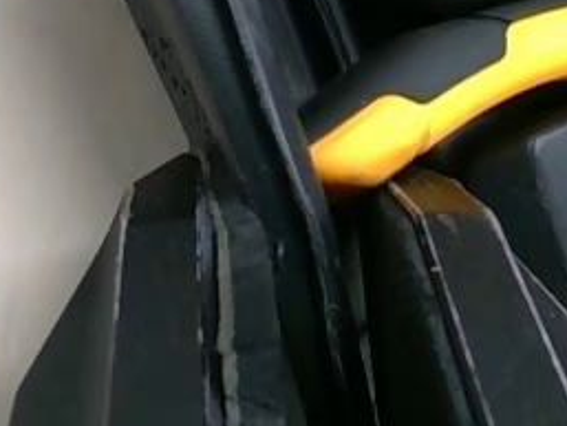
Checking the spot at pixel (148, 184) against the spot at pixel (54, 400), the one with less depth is the spot at pixel (54, 400).
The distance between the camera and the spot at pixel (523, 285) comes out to 7.0 centimeters.
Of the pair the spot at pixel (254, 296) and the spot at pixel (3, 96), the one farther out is the spot at pixel (3, 96).
